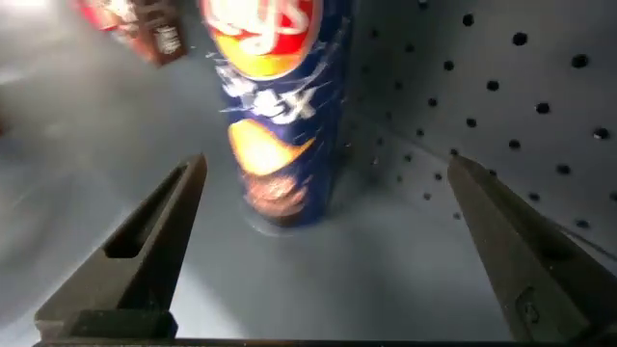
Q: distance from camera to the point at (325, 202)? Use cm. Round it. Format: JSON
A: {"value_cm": 24}
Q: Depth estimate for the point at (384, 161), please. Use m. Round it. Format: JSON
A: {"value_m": 0.25}
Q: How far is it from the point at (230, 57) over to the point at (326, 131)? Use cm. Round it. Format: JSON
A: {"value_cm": 7}
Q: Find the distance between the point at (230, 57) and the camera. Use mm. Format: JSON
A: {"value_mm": 136}
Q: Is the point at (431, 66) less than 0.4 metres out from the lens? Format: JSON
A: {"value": true}
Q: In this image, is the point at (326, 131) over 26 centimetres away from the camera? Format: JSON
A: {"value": false}
